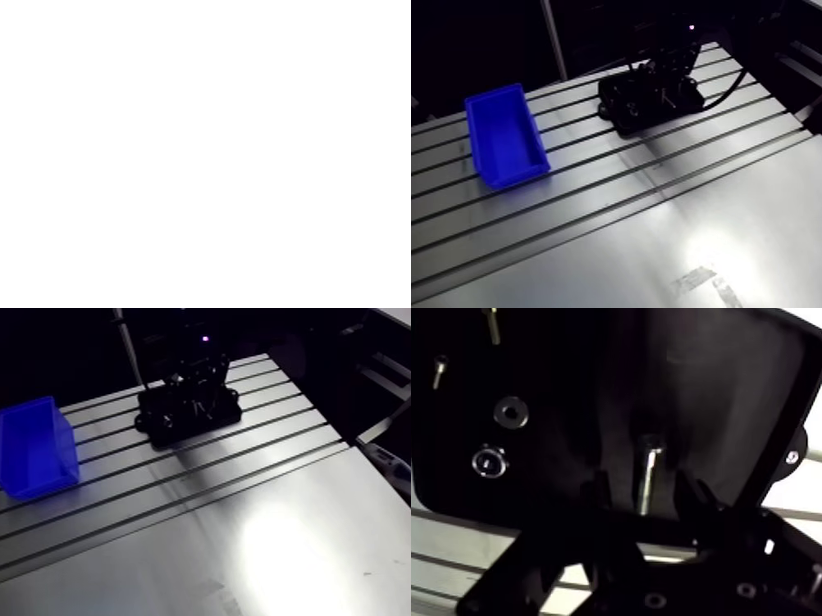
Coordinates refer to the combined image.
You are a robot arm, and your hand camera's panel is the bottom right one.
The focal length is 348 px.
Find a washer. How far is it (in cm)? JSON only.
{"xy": [509, 412], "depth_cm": 16.8}
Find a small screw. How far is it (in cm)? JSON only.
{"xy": [440, 371], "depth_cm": 15.3}
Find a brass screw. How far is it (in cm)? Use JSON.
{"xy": [491, 320], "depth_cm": 14.1}
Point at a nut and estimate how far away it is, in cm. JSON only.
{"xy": [489, 461], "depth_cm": 17.8}
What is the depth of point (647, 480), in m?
0.178
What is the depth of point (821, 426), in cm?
17.7
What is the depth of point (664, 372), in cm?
15.8
